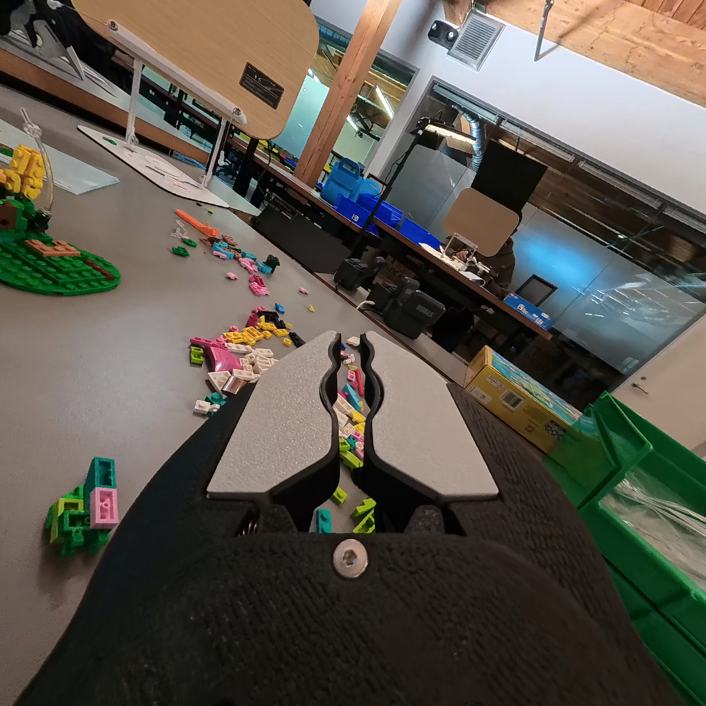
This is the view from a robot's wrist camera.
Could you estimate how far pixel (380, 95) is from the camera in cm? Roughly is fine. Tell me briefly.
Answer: Its depth is about 376 centimetres.
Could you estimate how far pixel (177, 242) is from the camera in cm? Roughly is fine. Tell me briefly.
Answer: Its depth is about 37 centimetres.
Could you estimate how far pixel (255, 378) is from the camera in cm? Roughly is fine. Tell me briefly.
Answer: Its depth is about 23 centimetres.
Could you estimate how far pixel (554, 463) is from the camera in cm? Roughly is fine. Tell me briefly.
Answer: Its depth is about 38 centimetres.
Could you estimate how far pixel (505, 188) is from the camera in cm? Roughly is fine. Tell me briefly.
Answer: Its depth is about 142 centimetres.
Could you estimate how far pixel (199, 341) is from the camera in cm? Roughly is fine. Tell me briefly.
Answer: Its depth is about 23 centimetres.
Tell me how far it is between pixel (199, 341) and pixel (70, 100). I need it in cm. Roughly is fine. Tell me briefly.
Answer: They're about 70 centimetres apart.
